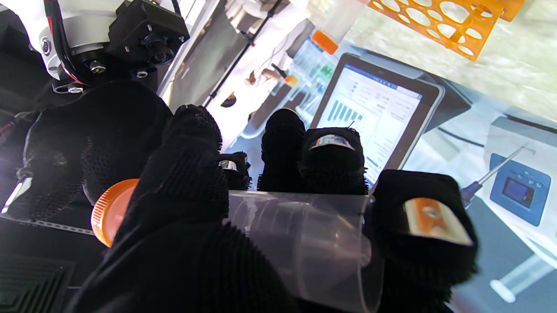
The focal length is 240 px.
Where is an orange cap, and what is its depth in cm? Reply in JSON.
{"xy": [320, 38], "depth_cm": 28.1}
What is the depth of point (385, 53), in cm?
62.2
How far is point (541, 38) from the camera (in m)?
0.22
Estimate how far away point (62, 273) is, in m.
1.62
